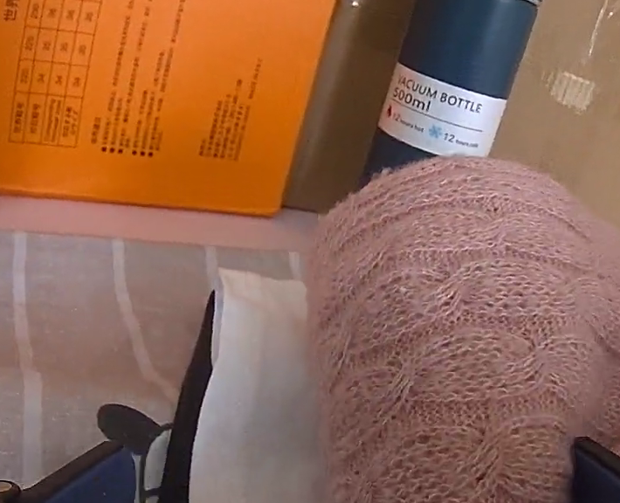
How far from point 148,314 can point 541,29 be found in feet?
1.027

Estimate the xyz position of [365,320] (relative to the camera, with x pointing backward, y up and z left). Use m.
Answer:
(-0.149, -0.016, -0.013)

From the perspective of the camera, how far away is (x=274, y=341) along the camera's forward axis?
189 millimetres

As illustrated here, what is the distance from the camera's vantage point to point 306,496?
16.0cm

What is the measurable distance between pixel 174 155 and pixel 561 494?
0.294m

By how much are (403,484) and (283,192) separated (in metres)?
0.299

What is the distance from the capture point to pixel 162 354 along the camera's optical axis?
0.242 metres

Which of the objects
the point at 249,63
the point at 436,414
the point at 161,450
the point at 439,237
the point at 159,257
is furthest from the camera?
the point at 249,63

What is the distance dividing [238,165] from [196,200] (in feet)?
0.104

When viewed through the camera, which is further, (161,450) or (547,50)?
(547,50)

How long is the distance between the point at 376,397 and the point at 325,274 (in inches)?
2.01

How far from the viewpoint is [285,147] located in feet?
1.244

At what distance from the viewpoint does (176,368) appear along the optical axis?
233 millimetres

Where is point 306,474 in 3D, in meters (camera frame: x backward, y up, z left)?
(-0.165, -0.059, 0.001)

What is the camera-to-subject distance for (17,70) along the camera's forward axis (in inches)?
12.15

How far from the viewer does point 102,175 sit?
1.149 ft

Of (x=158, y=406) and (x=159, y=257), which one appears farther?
(x=159, y=257)

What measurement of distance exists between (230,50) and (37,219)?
13.7 cm

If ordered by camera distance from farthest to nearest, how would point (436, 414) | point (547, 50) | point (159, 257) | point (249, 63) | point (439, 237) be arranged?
1. point (547, 50)
2. point (249, 63)
3. point (159, 257)
4. point (439, 237)
5. point (436, 414)

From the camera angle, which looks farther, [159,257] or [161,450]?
[159,257]

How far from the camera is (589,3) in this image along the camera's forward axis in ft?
1.315

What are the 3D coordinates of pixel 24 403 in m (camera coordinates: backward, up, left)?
(-0.162, -0.040, 0.078)

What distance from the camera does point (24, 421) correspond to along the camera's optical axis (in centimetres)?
15.9
